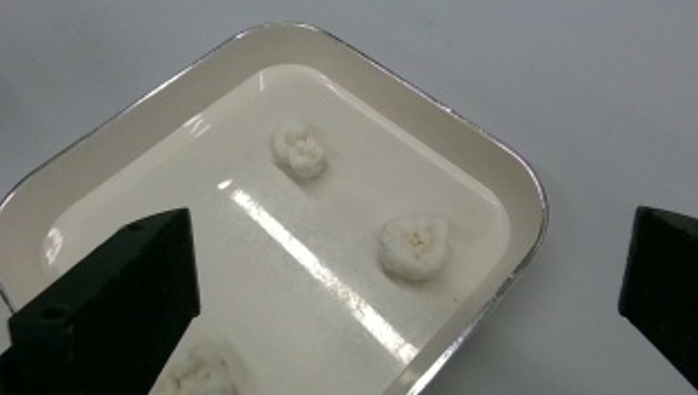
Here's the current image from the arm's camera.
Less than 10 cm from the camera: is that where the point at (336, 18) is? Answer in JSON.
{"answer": false}
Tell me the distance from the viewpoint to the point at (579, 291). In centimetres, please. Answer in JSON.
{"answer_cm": 15.6}
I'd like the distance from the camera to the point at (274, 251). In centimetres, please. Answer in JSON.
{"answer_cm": 17.0}
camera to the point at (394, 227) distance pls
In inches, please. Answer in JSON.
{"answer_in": 6.3}
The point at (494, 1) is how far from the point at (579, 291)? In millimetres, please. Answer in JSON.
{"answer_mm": 150}
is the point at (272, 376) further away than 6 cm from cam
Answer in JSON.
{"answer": true}
